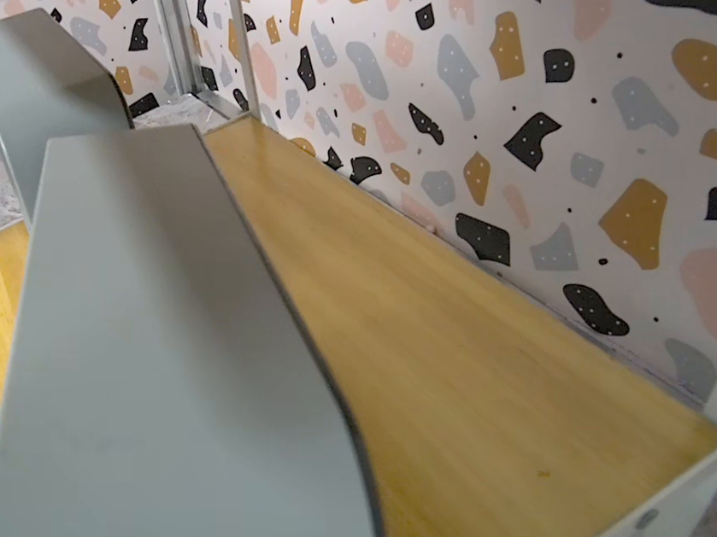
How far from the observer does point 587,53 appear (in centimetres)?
39.6

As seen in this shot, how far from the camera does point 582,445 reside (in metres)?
0.19

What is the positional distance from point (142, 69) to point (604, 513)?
2.652ft

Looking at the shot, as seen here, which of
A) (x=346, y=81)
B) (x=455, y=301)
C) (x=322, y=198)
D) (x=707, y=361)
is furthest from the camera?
(x=346, y=81)

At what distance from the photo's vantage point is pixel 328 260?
26.2cm

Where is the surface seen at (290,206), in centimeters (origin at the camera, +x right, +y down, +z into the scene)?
(-3.6, -2.9, 29.5)

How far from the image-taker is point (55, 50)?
204 millimetres

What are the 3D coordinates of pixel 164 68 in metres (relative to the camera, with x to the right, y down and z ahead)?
(-0.289, -0.278, 0.827)

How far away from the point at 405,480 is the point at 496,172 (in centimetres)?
33.6

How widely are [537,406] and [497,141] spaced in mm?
300

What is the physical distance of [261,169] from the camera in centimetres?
32.3

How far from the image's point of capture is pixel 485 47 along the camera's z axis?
0.45 m

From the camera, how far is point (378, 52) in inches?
21.10

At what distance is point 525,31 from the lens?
1.377 feet

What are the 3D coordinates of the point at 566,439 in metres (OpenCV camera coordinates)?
(0.060, 0.049, 0.195)

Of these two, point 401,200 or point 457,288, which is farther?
point 401,200

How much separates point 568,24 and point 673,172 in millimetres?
101

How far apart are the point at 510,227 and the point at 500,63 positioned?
0.380ft

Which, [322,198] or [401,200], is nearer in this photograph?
[322,198]

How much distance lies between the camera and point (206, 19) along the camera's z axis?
2.481 feet

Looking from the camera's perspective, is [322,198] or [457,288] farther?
[322,198]

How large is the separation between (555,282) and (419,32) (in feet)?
0.68

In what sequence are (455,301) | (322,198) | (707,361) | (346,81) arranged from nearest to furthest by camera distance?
(455,301) < (322,198) < (707,361) < (346,81)
